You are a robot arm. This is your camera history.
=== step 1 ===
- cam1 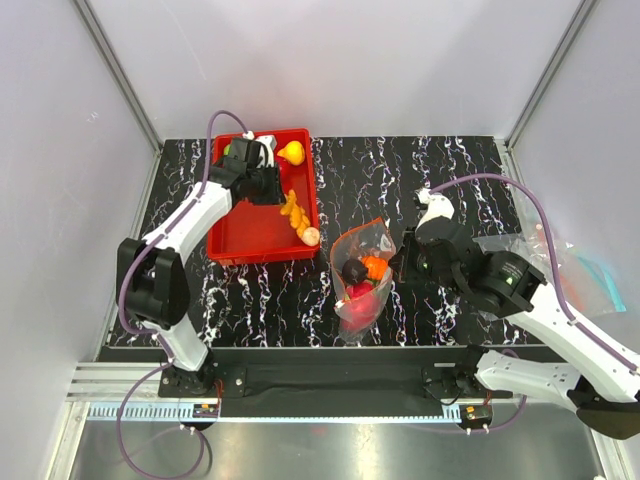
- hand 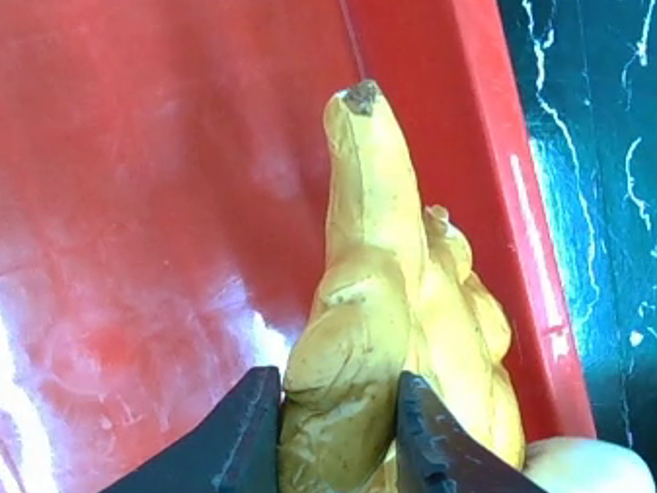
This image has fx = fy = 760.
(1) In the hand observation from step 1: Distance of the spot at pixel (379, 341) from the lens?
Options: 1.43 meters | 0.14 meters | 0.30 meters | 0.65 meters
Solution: 0.14 meters
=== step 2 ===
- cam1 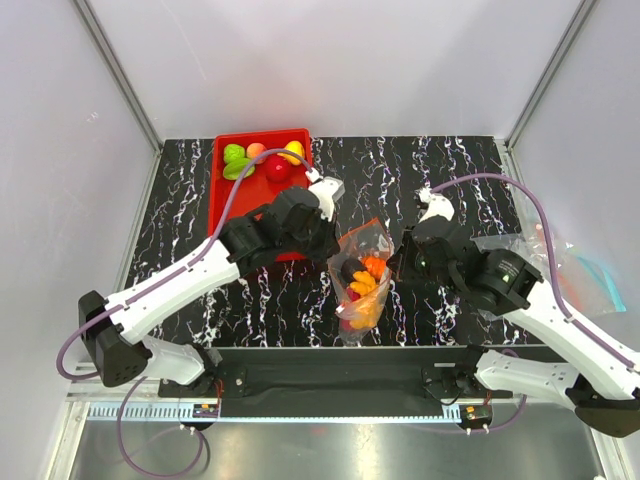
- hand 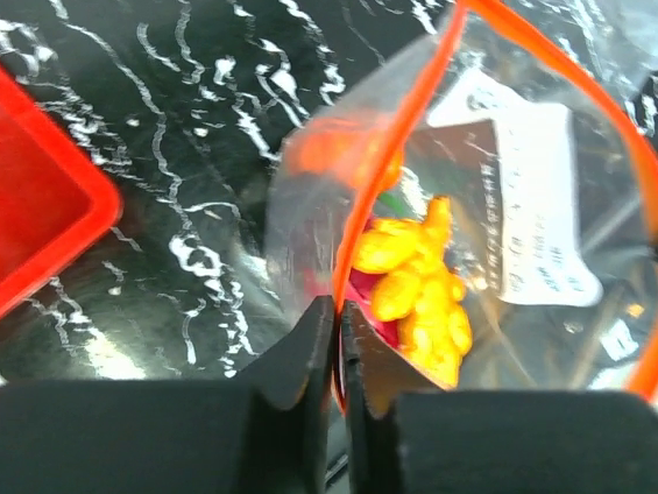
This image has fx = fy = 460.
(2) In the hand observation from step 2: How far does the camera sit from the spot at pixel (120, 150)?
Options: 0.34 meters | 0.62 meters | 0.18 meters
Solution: 0.34 meters
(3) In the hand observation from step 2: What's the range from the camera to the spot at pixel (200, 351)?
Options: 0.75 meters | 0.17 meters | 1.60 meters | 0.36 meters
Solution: 0.36 meters
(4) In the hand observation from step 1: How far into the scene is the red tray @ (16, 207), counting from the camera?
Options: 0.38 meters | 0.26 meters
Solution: 0.26 meters
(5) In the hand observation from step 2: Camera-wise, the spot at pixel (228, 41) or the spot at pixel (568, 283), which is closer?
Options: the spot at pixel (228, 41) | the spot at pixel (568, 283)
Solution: the spot at pixel (568, 283)
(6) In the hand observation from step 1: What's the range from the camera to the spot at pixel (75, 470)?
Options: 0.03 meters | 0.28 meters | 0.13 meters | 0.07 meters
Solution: 0.28 meters
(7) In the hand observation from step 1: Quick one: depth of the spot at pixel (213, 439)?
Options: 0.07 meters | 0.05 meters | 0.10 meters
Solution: 0.10 meters
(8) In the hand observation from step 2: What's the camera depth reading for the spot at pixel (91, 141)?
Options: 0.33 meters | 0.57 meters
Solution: 0.33 meters
